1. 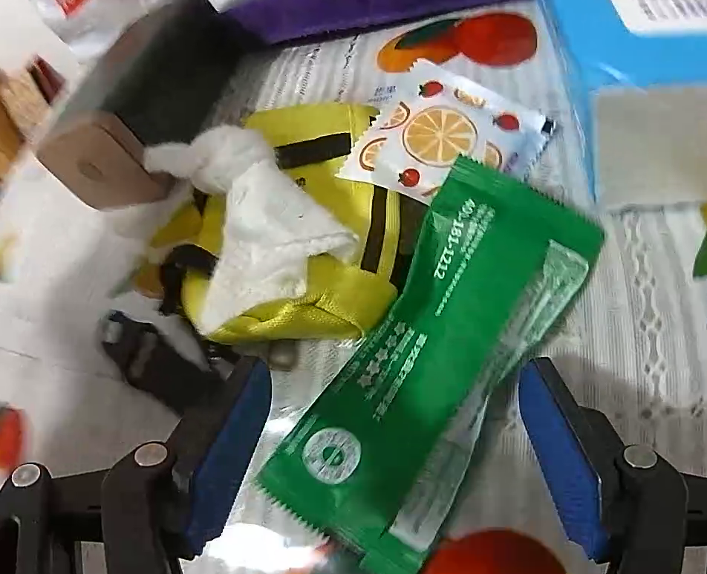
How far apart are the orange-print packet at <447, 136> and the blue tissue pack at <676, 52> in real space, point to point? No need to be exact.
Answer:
87 mm.
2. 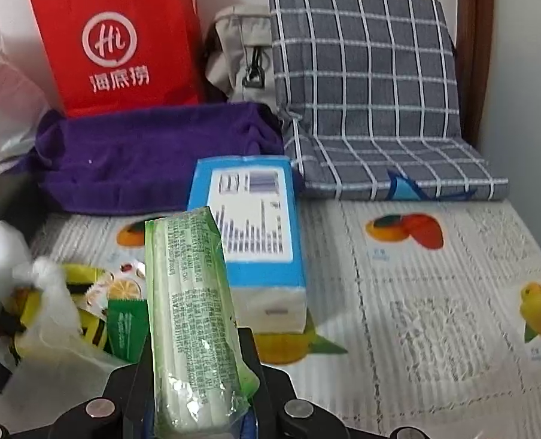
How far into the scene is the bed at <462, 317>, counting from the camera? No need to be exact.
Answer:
272 mm.
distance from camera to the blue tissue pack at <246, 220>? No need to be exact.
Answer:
276 mm.
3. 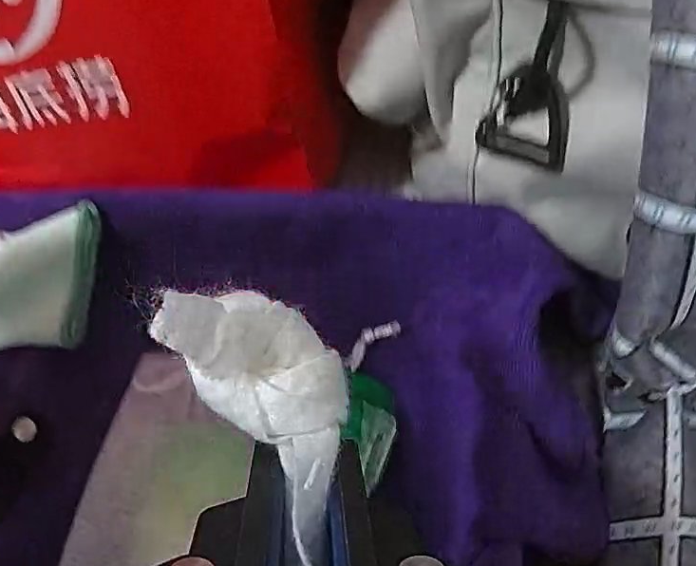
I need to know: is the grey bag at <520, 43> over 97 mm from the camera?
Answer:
Yep.
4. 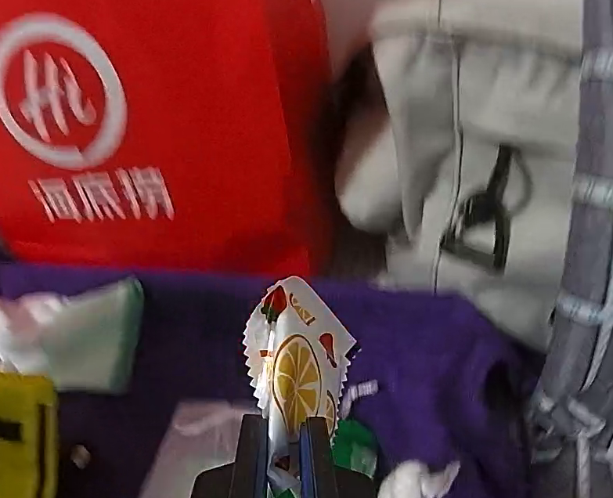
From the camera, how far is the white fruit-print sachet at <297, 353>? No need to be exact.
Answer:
134 mm.
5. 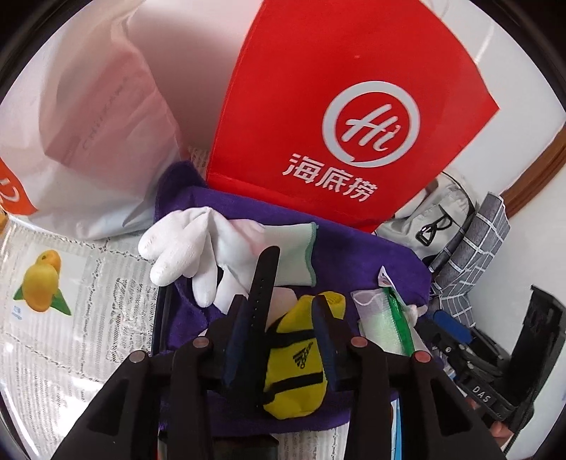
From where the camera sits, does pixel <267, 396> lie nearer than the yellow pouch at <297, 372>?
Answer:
Yep.
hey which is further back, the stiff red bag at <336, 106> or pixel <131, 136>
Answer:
The stiff red bag at <336, 106>.
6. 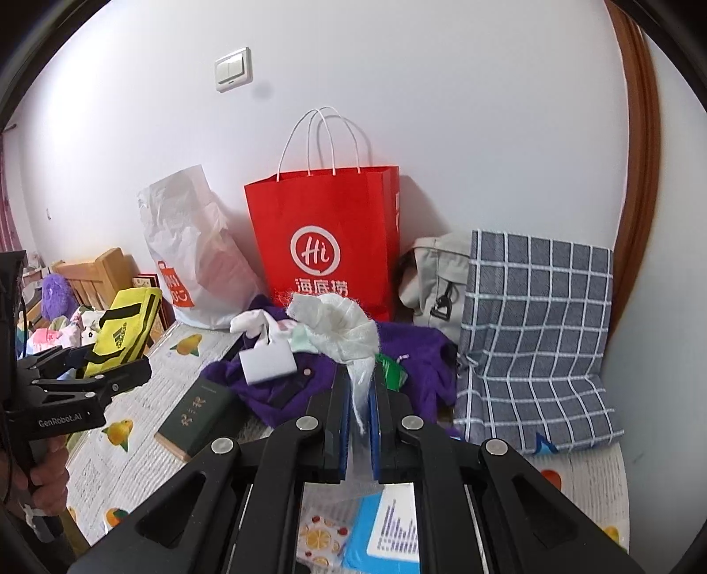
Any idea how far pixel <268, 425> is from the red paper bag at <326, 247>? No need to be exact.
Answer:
279 mm.
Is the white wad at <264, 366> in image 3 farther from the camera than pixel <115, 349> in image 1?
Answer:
Nope.
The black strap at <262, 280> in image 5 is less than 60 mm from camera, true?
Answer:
Nope.
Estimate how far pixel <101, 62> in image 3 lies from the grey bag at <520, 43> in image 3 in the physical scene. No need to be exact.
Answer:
157 mm.
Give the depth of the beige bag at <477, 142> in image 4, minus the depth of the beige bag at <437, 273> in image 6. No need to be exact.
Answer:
-203 mm.
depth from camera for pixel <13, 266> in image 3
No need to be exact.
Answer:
251 mm.
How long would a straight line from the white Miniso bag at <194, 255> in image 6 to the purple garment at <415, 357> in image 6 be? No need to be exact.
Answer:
400 mm.
